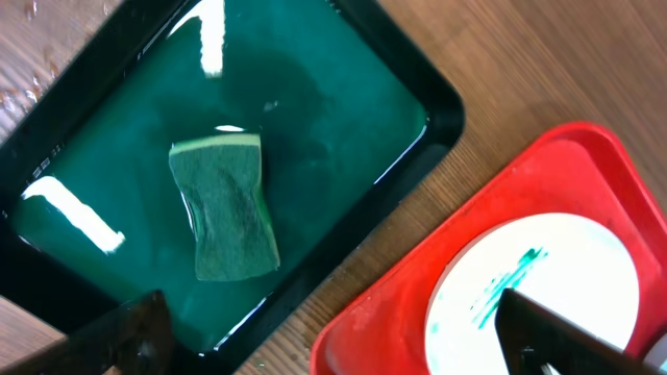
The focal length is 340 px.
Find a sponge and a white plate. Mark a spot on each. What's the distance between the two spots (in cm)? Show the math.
Sponge: at (216, 161), depth ~ 20.7 cm
White plate: at (552, 255), depth ~ 28.1 cm
Offset in the image plane ~ 26.6 cm
Depth offset = 28.1 - 20.7 = 7.4 cm
Distance = sqrt(offset in the image plane**2 + depth offset**2) = sqrt(26.6**2 + 7.4**2) = 27.6 cm
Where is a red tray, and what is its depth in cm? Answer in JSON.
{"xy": [573, 176], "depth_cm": 27.3}
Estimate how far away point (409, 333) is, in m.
0.28
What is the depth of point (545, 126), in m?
0.26
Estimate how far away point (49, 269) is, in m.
0.23
